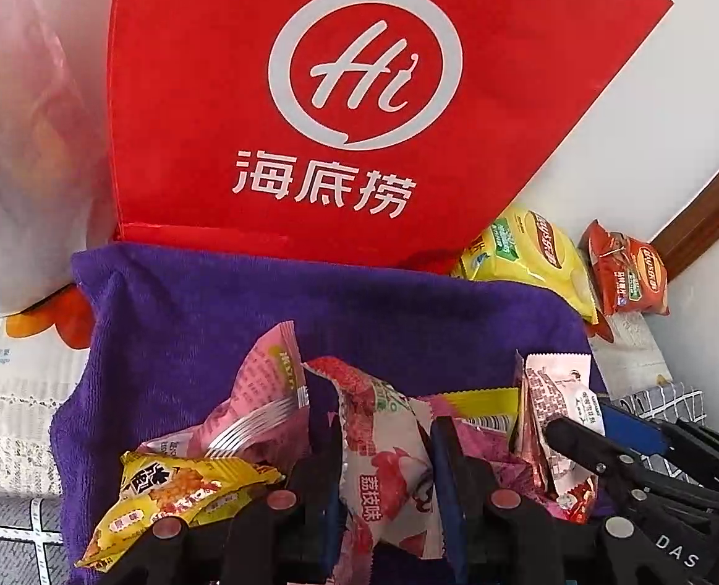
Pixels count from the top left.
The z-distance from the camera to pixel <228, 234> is 20.6 cm.
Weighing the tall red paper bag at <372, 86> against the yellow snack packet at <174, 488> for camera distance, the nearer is the yellow snack packet.
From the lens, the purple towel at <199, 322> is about 20.6 cm away.
